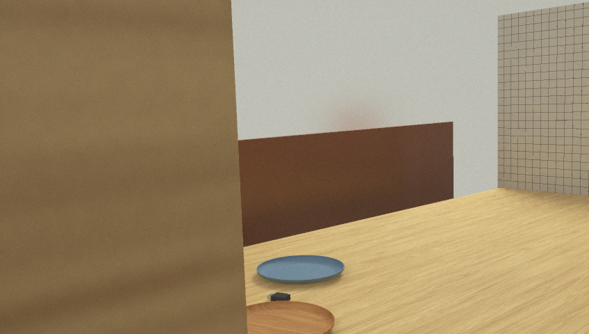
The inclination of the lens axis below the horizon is 6 degrees.
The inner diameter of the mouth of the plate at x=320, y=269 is 15.2cm.
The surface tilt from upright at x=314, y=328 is 90 degrees.
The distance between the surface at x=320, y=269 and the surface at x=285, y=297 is 17.2cm.
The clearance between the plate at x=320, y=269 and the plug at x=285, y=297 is 4.9cm.
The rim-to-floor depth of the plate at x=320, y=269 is 1.1cm.
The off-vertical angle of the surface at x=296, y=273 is 90 degrees.
